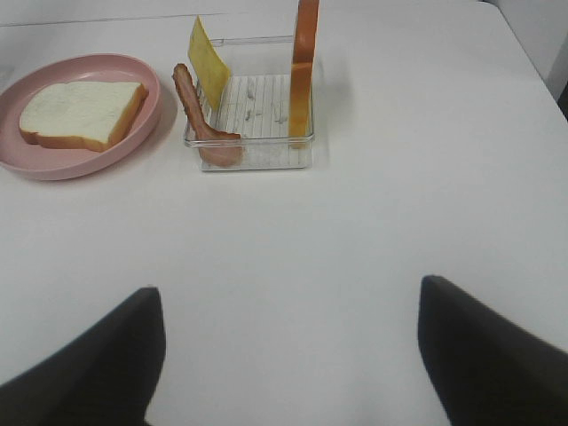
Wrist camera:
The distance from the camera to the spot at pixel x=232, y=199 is 18 inches.
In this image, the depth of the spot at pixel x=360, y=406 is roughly 13 inches.
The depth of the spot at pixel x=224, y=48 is 22 inches.
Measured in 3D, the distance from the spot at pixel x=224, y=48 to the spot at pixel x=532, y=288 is 17 inches.
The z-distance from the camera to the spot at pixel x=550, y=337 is 14 inches.
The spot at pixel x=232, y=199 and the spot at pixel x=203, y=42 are 8 inches apart.
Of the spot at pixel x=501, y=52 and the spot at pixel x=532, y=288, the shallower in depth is the spot at pixel x=532, y=288.
